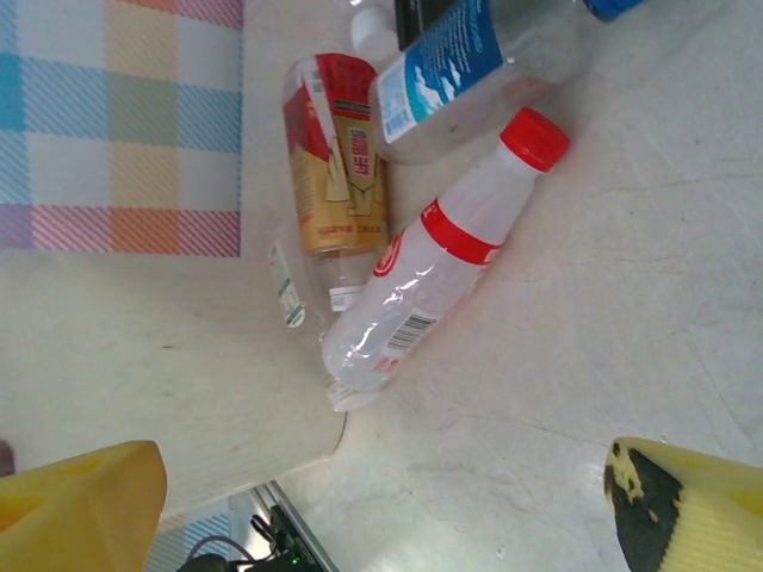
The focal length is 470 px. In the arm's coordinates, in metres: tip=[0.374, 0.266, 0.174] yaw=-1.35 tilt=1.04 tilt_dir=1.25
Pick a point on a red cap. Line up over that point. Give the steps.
Red cap: at (535, 140)
Where the gripper would land: (717, 374)
Error right in the picture ≈ -0.061 m
Error up in the picture ≈ 0.104 m
Picture right, in the arm's axes = (cos(yaw), sin(yaw)) = (cos(-1.35), sin(-1.35)) = (0.219, -0.976)
Picture up, in the arm's axes = (-sin(yaw), cos(yaw)) = (0.976, 0.219)
Move = error right × picture right + error up × picture up = -0.061 × (0.219, -0.976) + 0.104 × (0.976, 0.219) = (0.088, 0.082) m
Target = tip + move = (0.374, 0.266) + (0.088, 0.082) = (0.462, 0.348) m
Distance to move = √(0.088² + 0.082²) = 0.120 m
Lined up already (within 0.02 m)? 0.120 ≥ 0.02, so no
